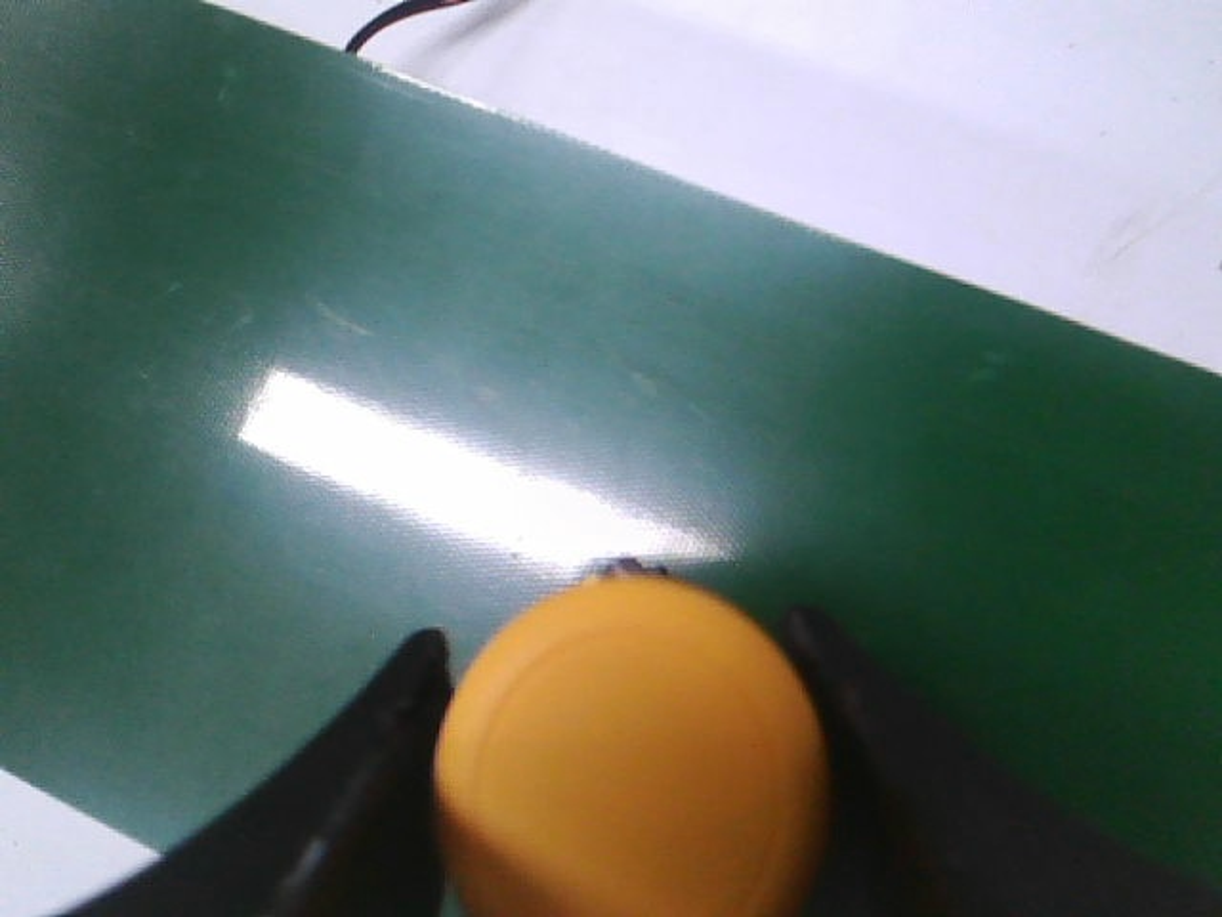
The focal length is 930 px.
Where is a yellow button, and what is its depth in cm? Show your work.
Position in the image: (634, 755)
Edges: (440, 746), (823, 746)
Apparent size = 823 - 440 = 383 px
Physical size ≈ 4.0 cm
Distance = focal length · physical size / apparent size = 930 · 4.0 / 383 = 9.7 cm
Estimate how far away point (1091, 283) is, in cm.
24.1
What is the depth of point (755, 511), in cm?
16.7
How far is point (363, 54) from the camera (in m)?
0.268
